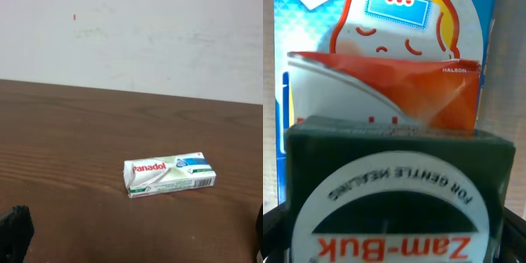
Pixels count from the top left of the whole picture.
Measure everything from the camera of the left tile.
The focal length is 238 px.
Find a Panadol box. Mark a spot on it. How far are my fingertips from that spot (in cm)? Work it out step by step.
Where the fingertips would meet: at (137, 216), depth ≈ 9.5 cm
Panadol box: at (169, 176), depth ≈ 31.6 cm
Forward = object depth - fingertip depth = 31.6 - 9.5 = 22.1 cm
Right of the fingertips ≈ 4.1 cm
Down from the fingertips ≈ 2.5 cm
Distance = sqrt(forward^2 + right^2 + down^2) = sqrt(22.1^2 + 4.1^2 + 2.5^2) = 22.6 cm
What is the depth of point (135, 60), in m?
0.57
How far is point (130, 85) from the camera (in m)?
0.60
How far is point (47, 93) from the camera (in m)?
0.57
